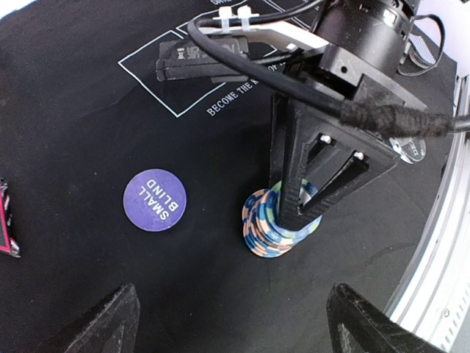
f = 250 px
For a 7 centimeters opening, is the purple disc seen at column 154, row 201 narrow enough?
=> yes
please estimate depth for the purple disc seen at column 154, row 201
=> around 0.17 meters
